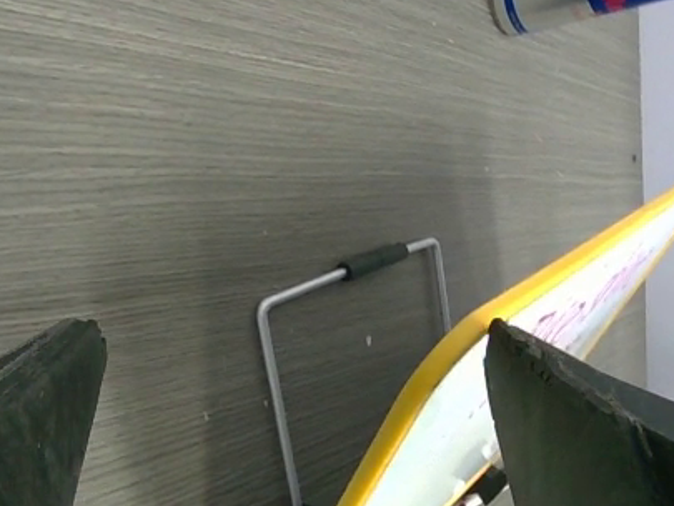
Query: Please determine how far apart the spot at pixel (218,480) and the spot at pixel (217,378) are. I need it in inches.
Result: roughly 1.7 inches
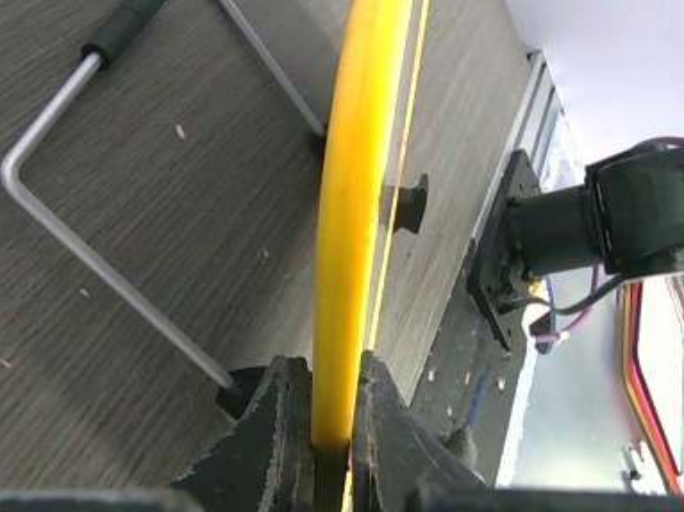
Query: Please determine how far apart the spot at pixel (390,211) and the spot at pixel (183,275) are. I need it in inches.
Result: roughly 6.6 inches
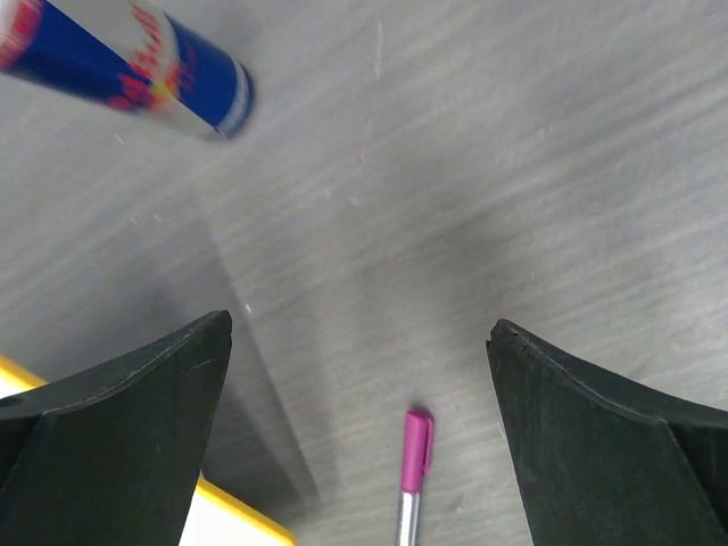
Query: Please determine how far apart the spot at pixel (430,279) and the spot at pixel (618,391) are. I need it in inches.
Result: roughly 6.2 inches
